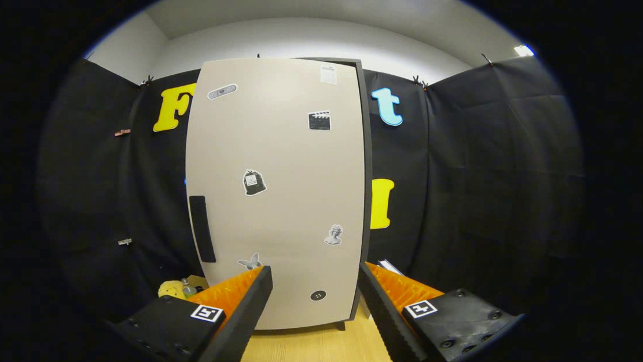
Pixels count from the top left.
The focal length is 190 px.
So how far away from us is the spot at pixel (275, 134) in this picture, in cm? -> 28.4 centimeters.
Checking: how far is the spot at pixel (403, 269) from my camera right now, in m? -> 0.983 meters.
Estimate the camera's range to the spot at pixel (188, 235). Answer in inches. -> 27.3 inches.
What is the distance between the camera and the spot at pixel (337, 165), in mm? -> 323 millimeters.
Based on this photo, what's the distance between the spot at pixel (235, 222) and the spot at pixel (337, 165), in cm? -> 19.8 centimeters.
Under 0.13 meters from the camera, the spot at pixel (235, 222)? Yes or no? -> No.
